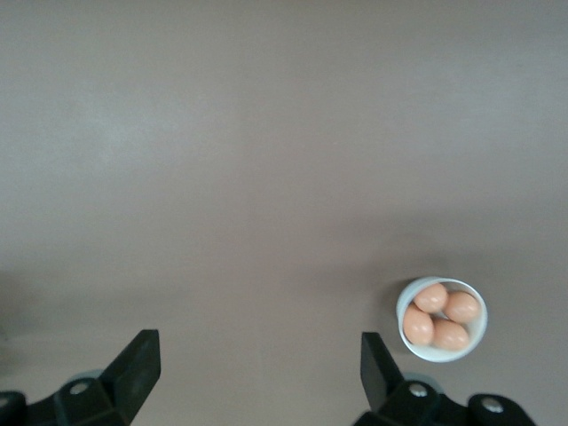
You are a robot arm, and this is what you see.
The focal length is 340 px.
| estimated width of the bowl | 122 mm |
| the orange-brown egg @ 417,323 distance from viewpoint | 458 mm |
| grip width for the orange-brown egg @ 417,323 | 37 mm |
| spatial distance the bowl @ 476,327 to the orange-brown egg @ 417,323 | 86 mm |
